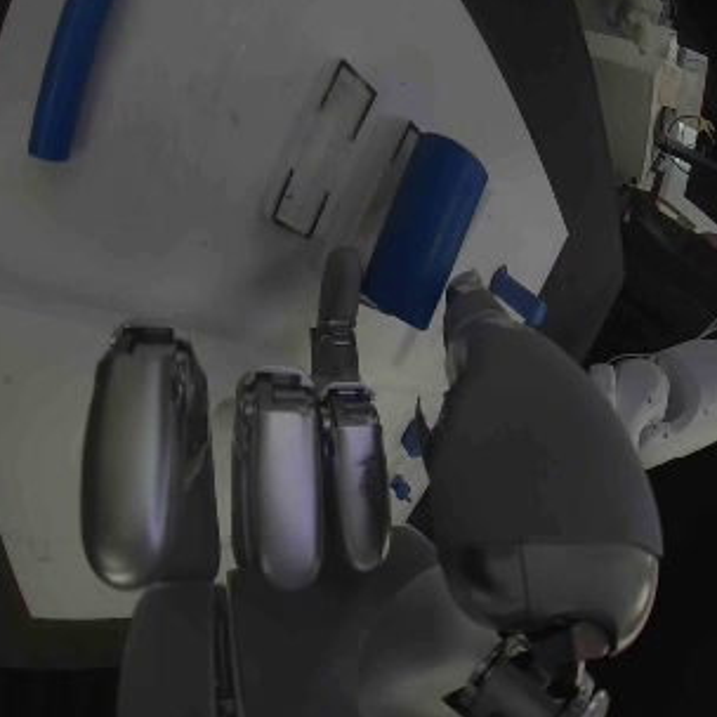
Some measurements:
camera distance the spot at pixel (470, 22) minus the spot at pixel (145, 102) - 4.1 centimetres
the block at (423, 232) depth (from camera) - 11.4 centimetres
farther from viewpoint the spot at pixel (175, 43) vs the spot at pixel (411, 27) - the spot at pixel (411, 27)
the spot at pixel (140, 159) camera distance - 8.6 centimetres
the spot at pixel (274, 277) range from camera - 13.4 centimetres
